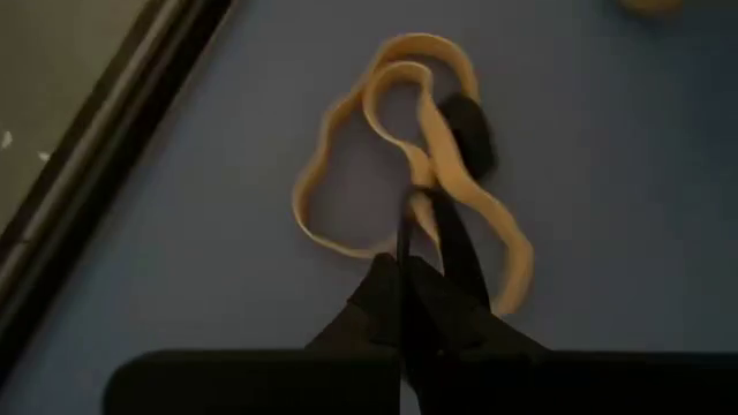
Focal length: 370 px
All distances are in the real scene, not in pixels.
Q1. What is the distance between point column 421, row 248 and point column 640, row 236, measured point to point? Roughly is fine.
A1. 5 in

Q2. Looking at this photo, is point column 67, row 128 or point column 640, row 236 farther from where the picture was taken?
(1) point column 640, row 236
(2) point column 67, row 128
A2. 2

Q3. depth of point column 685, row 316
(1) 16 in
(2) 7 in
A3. 2

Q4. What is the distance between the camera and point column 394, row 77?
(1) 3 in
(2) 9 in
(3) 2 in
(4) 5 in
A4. 2

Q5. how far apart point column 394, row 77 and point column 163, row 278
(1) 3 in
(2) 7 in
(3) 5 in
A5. 2

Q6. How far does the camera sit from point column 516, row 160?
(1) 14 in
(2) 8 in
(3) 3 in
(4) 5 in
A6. 2

